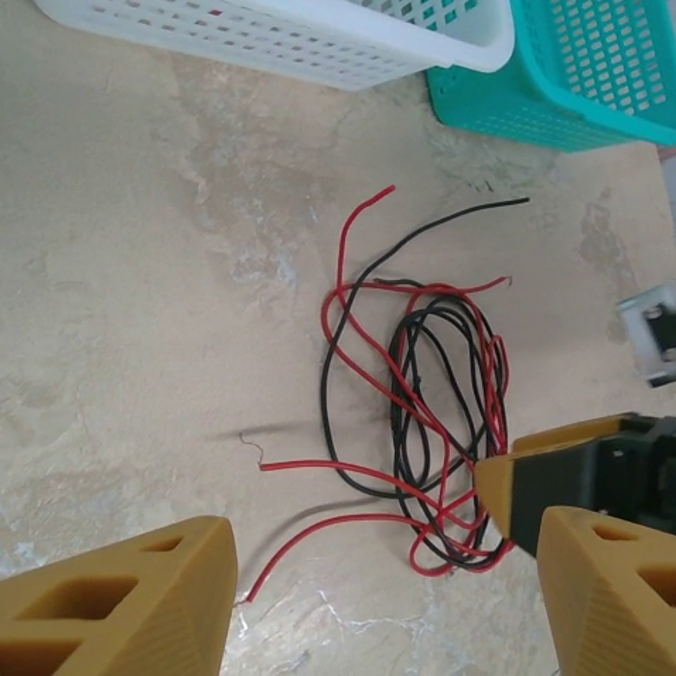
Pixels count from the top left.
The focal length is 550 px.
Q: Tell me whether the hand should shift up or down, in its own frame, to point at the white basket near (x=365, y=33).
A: Up
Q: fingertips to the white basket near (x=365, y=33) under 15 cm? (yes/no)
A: No
